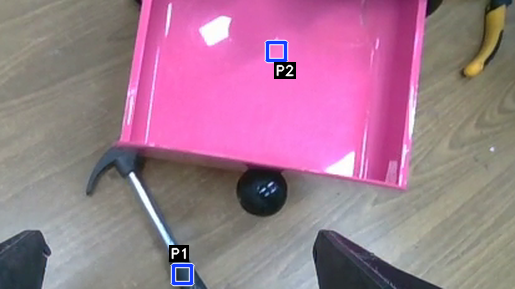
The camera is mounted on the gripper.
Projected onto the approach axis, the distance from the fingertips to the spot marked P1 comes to 8 cm.
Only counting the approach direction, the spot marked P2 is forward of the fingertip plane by 19 cm.
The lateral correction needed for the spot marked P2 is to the right.
